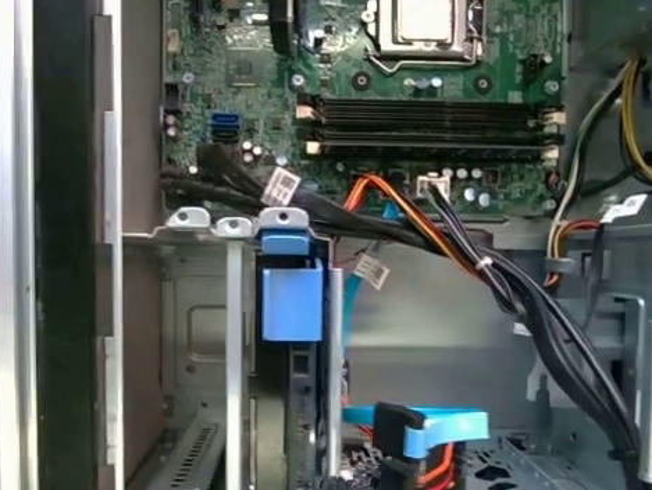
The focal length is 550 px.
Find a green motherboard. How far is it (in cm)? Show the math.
Position in the image: (485, 3)
Edges: (164, 80), (562, 80)
Size in the image = 562 - 164 = 398 px
Real size ≈ 24.4 cm
Depth = focal length × real size / size in the image = 550 × 24.4 / 398 = 33.7 cm
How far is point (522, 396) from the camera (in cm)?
36.5
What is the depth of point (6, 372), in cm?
35.4
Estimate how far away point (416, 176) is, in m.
0.333
